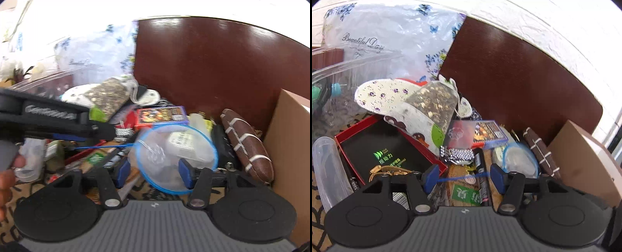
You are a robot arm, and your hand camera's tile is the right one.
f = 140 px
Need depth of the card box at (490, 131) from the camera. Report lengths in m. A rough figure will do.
0.27 m

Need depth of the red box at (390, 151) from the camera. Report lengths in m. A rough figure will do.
0.18 m

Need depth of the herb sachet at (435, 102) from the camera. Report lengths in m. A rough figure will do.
0.19 m

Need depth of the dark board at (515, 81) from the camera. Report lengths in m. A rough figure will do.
0.29 m

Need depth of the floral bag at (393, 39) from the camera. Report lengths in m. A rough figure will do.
0.24 m

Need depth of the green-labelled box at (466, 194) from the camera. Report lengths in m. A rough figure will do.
0.16 m

